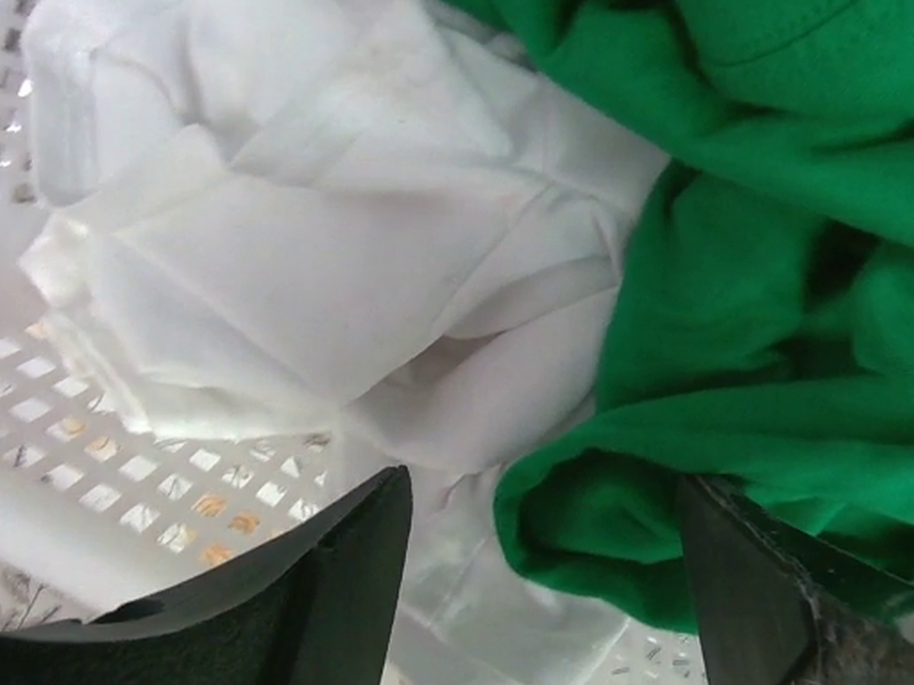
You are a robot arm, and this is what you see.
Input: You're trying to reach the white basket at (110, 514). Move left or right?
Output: Left
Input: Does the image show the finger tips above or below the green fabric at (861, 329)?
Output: Below
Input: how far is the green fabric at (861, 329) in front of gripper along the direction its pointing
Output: 0.7cm
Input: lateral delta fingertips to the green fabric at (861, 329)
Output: Right by 5.6cm
